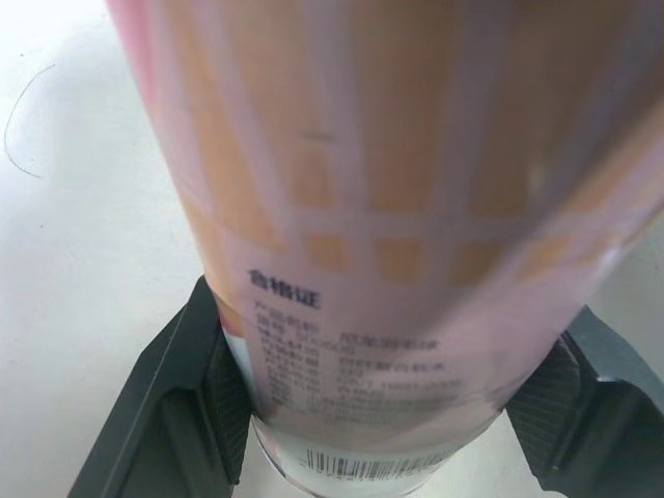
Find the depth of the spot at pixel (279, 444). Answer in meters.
~0.073 meters
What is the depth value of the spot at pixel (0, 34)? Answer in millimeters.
~174 millimeters
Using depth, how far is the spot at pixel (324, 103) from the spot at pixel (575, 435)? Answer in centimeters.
~6.1 centimeters
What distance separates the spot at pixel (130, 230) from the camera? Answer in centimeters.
~13.8 centimeters
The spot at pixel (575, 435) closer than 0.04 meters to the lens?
no
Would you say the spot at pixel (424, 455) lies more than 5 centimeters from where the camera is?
yes
